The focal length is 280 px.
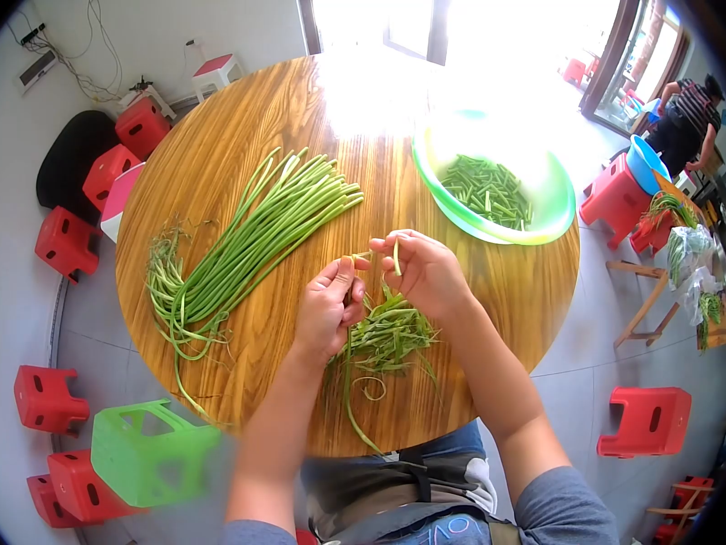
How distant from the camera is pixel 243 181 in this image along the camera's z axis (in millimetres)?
494

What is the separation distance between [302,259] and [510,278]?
1.107 ft

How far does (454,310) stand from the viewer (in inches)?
11.91

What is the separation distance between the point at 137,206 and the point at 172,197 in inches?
4.45

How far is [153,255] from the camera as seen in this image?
1.407ft

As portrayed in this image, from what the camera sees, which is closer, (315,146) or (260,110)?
(315,146)

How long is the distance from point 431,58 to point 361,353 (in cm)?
238.6

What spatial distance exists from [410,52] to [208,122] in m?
2.261

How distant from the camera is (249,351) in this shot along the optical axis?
372 mm

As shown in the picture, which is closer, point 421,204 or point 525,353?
point 525,353

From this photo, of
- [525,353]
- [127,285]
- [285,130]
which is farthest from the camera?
[285,130]

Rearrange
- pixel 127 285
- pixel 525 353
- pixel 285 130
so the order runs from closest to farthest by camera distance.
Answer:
pixel 525 353
pixel 127 285
pixel 285 130

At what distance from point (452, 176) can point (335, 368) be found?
0.394 m

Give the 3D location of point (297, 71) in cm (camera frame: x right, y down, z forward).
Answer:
(-18.7, -61.7, 67.4)

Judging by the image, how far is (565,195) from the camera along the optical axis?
378 mm

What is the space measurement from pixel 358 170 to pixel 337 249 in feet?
0.556

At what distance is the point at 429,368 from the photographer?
361mm

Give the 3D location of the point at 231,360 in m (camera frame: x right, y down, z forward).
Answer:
(-0.194, 0.130, 0.365)

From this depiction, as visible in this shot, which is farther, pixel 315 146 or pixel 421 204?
pixel 315 146

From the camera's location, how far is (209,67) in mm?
1218

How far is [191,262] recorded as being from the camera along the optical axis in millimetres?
427

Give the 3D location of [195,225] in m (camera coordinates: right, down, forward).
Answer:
(-0.317, -0.092, 0.456)

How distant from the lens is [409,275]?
1.116 ft
